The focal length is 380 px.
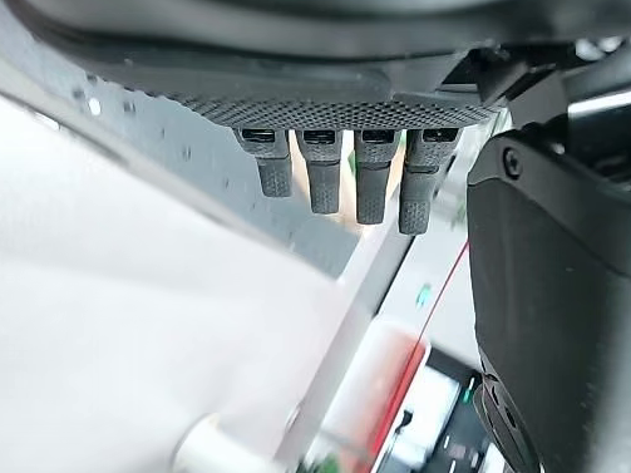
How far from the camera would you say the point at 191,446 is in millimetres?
1670

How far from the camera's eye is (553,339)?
6.4 cm

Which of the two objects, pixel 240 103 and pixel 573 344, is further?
pixel 240 103

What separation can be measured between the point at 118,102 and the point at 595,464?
0.385 metres

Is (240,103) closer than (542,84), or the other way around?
(542,84)

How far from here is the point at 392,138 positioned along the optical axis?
0.430ft

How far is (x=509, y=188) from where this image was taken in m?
0.066

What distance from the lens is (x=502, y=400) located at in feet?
0.280

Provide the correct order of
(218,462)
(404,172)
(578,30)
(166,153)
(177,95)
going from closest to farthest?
(578,30) → (177,95) → (404,172) → (166,153) → (218,462)

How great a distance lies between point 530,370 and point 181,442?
187.0 cm

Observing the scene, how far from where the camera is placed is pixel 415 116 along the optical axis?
0.283 feet

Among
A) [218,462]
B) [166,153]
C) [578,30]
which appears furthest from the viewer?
[218,462]

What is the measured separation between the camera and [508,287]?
0.073 meters

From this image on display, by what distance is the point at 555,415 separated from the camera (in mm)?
68

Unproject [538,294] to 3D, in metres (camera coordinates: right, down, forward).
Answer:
(0.040, 0.010, 0.065)

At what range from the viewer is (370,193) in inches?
6.74

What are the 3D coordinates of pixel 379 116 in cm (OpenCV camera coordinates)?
(1.5, -2.8, 8.9)

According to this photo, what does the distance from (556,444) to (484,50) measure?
2.88 inches

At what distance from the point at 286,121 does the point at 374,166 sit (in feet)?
0.201

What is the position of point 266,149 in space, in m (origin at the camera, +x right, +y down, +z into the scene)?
(-0.017, -0.031, 0.139)

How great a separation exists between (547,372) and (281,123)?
82mm

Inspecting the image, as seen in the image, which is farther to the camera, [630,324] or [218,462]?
[218,462]
